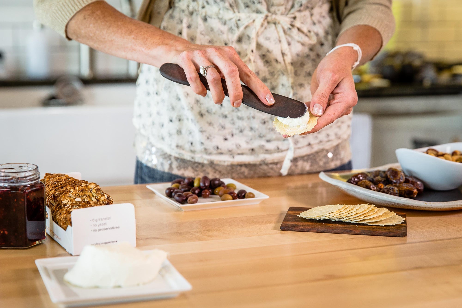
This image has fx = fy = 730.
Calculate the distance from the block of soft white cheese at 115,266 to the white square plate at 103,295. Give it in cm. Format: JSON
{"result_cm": 3.0}

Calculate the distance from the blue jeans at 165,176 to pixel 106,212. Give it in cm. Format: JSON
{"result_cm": 39.3}

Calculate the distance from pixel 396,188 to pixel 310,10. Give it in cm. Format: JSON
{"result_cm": 36.5}

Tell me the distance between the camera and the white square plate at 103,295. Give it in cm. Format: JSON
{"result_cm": 72.5}

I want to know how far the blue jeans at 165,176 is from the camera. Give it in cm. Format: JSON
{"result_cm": 123.8}

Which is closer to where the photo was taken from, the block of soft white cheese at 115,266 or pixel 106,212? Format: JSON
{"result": "block of soft white cheese at 115,266"}

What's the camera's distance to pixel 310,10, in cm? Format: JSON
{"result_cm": 123.5}

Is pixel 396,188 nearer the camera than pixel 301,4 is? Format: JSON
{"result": true}

